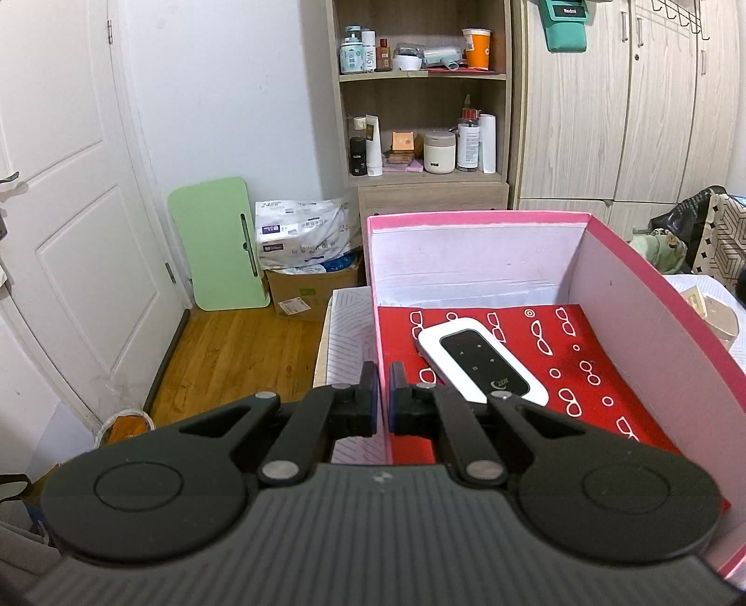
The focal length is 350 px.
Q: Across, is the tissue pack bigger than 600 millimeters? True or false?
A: False.
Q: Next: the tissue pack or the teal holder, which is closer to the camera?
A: The teal holder.
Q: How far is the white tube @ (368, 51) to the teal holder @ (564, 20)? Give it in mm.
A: 556 millimeters.
